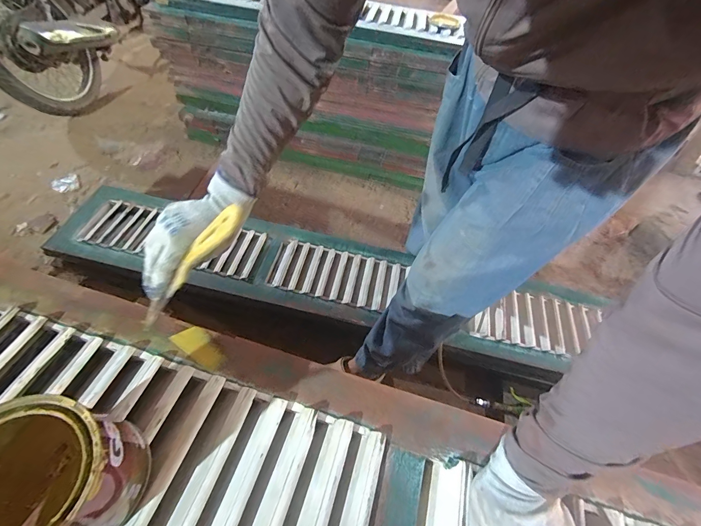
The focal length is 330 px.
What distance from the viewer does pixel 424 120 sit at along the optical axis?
1224mm

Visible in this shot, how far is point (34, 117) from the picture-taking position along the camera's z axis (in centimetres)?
156.4

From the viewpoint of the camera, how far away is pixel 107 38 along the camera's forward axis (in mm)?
1589

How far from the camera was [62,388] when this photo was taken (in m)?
0.376

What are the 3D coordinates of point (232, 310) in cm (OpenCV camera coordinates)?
(-35.8, 14.2, 100.5)

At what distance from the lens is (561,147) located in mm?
408

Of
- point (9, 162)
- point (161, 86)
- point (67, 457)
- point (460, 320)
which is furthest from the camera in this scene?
point (161, 86)

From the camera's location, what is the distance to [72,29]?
1.399 m

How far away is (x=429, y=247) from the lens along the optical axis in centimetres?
63.3

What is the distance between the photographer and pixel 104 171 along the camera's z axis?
1362 millimetres

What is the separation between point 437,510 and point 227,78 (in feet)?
4.440

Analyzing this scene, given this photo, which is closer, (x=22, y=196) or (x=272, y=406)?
(x=272, y=406)

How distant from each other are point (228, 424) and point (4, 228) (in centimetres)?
134.3

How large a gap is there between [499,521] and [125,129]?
6.241 ft

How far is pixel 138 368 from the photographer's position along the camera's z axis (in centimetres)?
41.2

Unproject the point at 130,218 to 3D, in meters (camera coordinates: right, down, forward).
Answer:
(-0.682, -0.137, 1.031)

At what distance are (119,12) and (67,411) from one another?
2.153m

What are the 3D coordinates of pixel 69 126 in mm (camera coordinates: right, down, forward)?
(-1289, -627, 1525)

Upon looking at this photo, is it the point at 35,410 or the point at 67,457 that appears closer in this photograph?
the point at 35,410

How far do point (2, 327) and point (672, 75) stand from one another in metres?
0.693

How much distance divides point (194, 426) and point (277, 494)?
0.378 ft

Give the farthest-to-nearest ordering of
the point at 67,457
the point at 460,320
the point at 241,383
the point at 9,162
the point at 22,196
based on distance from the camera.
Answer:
1. the point at 9,162
2. the point at 22,196
3. the point at 460,320
4. the point at 241,383
5. the point at 67,457

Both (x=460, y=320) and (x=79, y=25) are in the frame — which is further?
(x=79, y=25)
